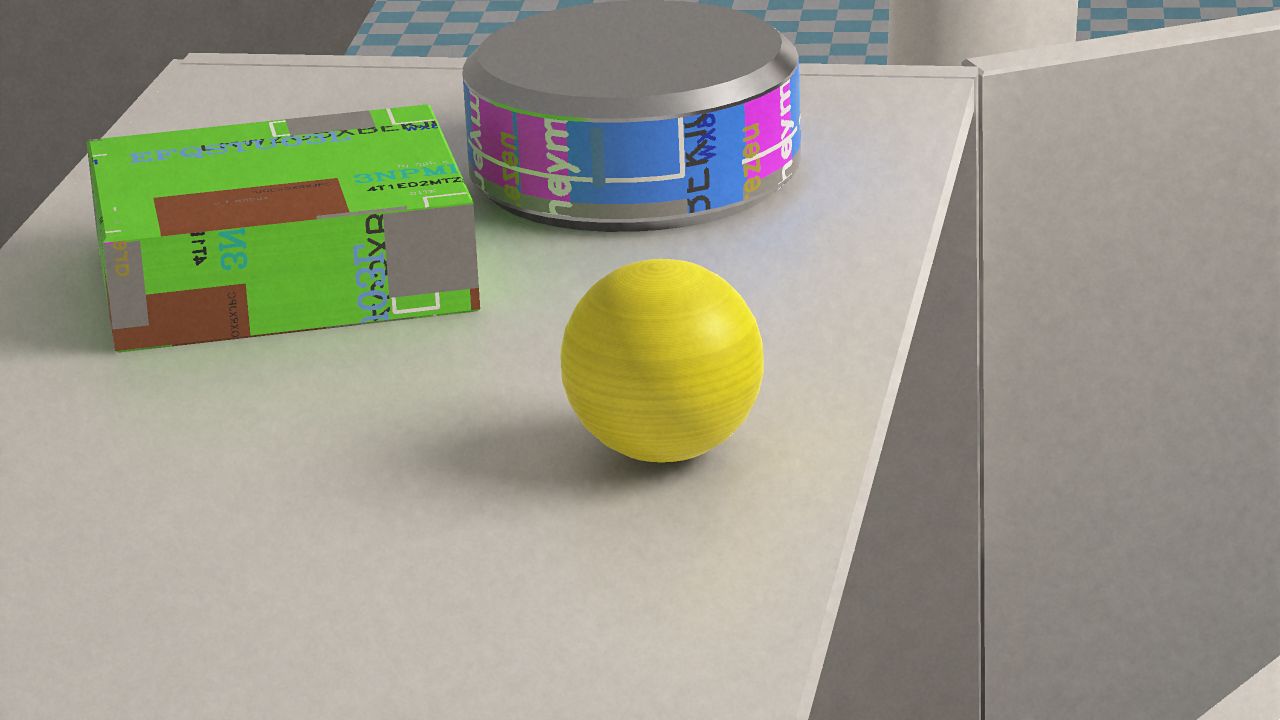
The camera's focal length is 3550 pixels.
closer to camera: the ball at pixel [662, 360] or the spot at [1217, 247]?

The ball at pixel [662, 360].

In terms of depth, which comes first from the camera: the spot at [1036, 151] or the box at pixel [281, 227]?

The box at pixel [281, 227].

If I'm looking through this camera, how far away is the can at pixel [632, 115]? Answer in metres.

Roughly 0.859 m.

